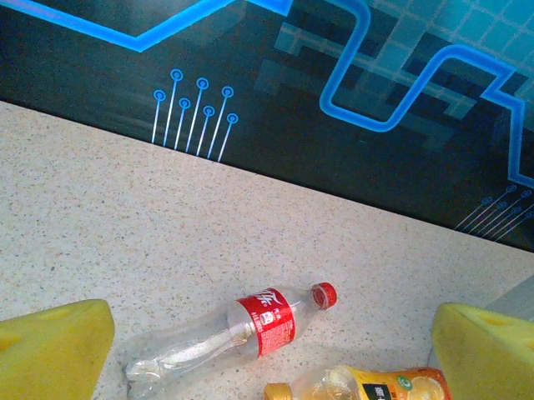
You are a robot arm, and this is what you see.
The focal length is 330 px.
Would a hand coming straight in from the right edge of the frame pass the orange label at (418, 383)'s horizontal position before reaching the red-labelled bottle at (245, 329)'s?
yes

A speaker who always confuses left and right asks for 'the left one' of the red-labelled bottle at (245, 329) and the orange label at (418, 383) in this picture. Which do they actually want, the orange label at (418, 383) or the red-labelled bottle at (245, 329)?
the orange label

